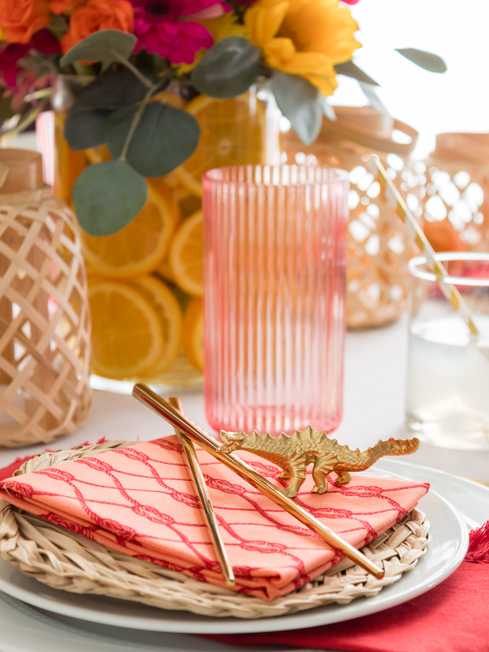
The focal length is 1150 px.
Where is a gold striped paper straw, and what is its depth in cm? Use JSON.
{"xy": [422, 241], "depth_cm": 63.0}
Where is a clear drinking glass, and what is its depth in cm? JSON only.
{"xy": [274, 297], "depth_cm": 62.1}
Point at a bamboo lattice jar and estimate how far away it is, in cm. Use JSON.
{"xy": [368, 206], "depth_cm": 81.3}
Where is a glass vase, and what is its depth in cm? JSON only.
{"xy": [159, 250], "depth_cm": 67.8}
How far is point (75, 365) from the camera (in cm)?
62.9
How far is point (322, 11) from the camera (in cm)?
62.5
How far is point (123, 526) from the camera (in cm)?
44.9
